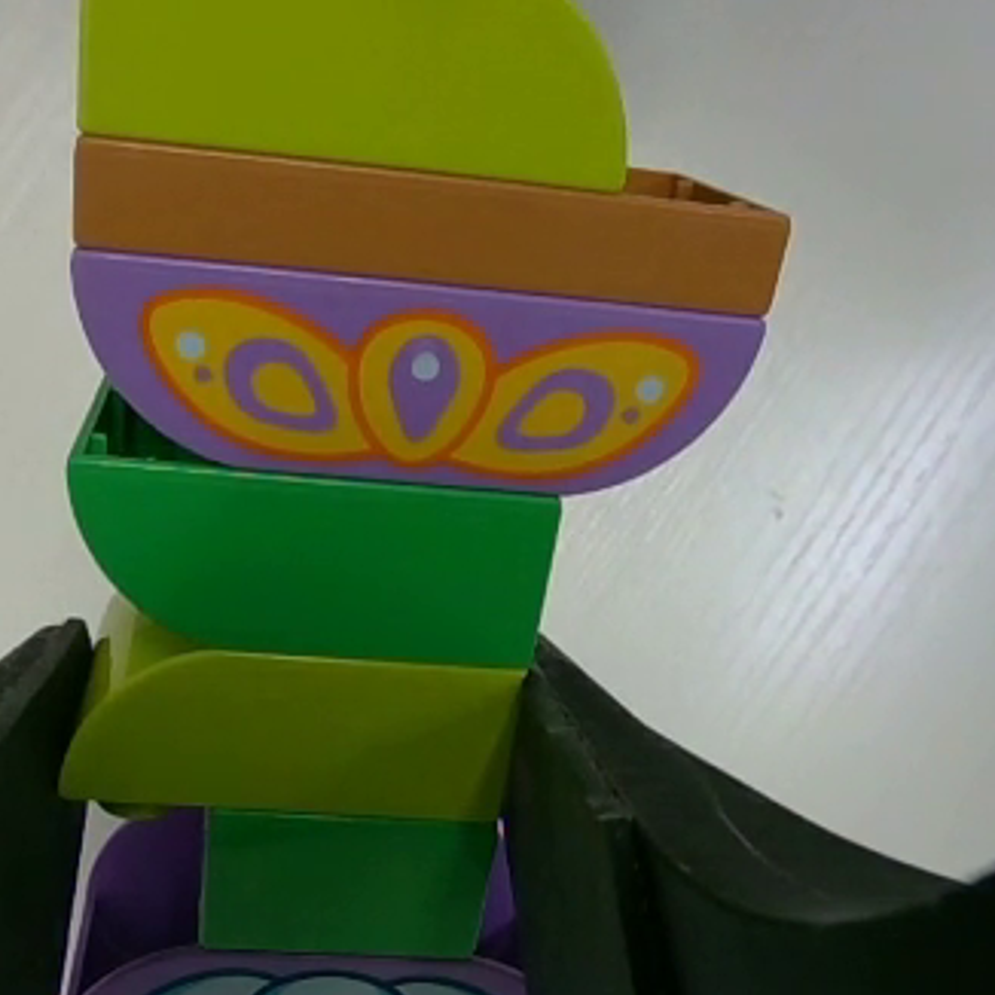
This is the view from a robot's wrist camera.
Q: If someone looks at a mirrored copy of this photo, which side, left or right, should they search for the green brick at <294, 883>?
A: right
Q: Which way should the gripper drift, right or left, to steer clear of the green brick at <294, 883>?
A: right
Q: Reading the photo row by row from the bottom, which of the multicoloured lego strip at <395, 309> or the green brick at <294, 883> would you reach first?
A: the green brick
